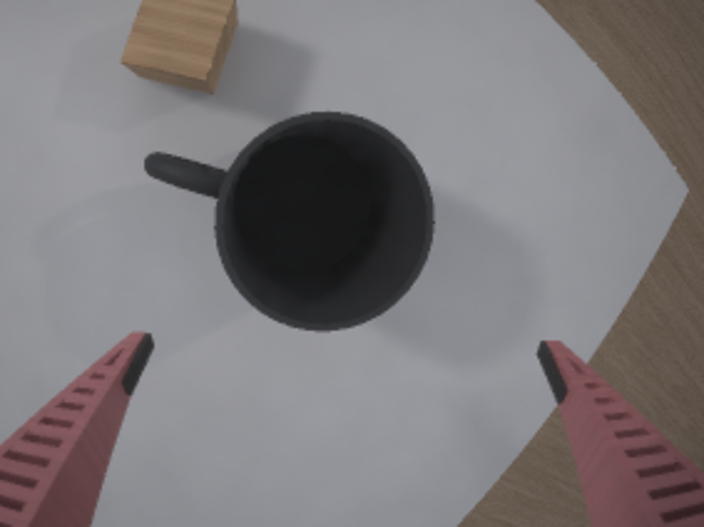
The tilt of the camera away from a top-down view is 17 degrees.
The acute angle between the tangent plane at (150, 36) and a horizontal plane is 0 degrees.
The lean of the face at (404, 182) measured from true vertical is 0 degrees.
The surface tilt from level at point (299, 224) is 0 degrees.
